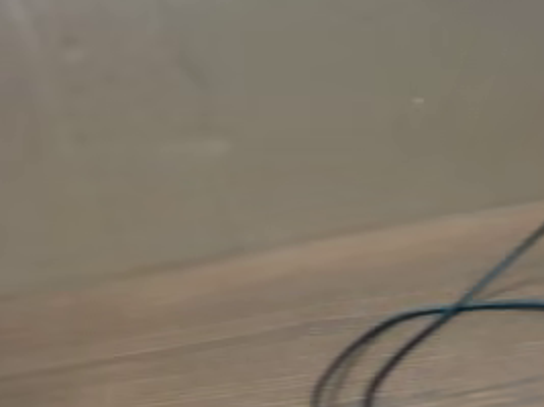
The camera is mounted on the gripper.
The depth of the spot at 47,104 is 64.2 centimetres.
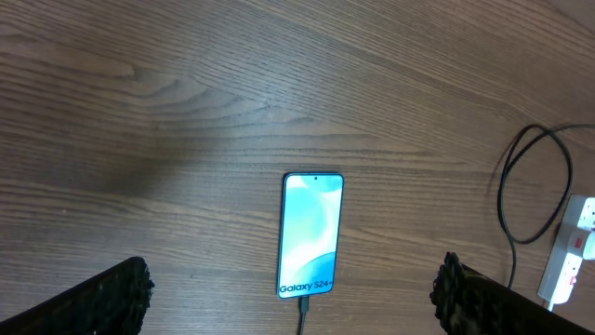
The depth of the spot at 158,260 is 32.0 centimetres.
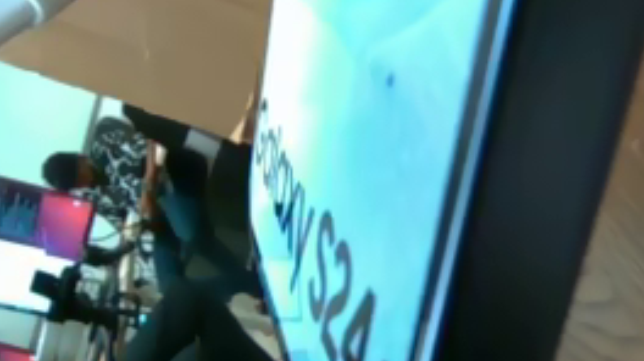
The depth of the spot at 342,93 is 6.5 centimetres.
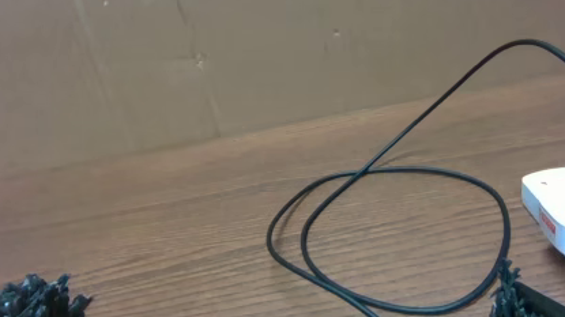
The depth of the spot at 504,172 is 42.0 centimetres.
